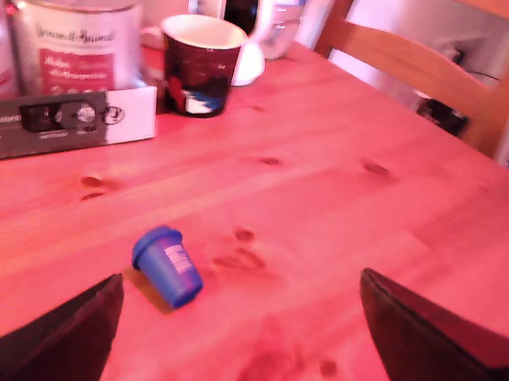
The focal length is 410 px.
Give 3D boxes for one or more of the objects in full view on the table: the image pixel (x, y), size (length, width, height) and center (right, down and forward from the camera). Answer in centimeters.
small blue plastic cup: [160, 254]; [4.3, 2.8, 3.5]; [-5.2, 5.1, 25.2] cm

